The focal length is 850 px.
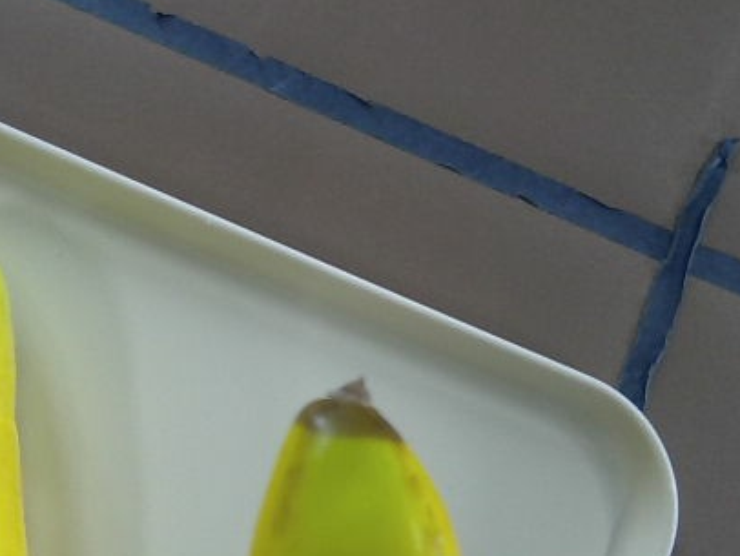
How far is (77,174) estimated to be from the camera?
0.221m

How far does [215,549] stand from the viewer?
21.3 cm

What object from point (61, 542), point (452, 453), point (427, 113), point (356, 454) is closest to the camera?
point (356, 454)

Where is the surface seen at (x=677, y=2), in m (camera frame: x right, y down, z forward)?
(0.092, -0.082, 0.271)

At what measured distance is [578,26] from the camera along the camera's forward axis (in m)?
0.264

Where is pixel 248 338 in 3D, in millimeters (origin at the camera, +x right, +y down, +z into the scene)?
(-33, 16, 226)

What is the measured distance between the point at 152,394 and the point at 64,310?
0.032 meters

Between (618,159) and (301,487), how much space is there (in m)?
0.158

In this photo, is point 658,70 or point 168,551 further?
point 658,70

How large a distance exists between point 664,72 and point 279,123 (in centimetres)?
11.6

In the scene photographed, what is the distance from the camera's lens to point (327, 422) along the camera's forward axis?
15.1 centimetres

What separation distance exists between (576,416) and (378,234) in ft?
0.240

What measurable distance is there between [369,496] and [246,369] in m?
0.090

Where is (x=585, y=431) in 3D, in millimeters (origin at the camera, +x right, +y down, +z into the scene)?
(58, 41, 233)

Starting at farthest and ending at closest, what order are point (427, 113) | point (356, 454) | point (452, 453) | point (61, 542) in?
point (427, 113) → point (452, 453) → point (61, 542) → point (356, 454)

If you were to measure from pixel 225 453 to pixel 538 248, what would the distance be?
105 millimetres

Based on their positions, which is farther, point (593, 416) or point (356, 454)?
point (593, 416)

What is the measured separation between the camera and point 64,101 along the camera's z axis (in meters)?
0.234

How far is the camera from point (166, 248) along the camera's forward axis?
227 millimetres

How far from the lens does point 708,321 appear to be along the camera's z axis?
0.826 ft

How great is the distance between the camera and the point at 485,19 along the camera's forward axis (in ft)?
0.852

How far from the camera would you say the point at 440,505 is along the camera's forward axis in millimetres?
217

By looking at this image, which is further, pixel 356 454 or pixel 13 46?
pixel 13 46
